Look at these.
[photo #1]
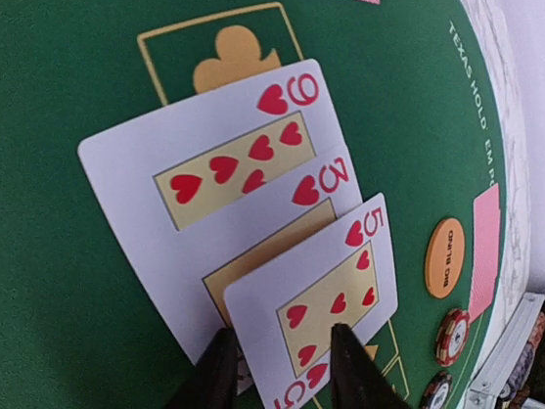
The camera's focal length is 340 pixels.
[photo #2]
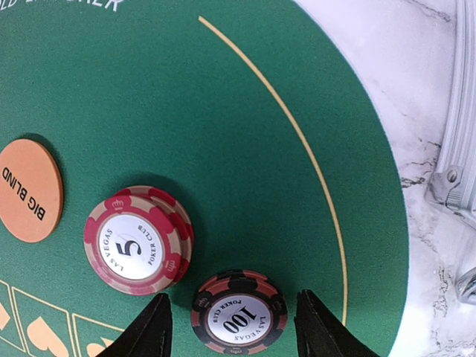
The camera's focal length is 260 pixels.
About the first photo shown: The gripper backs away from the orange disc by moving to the left.
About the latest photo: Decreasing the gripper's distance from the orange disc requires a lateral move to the left.
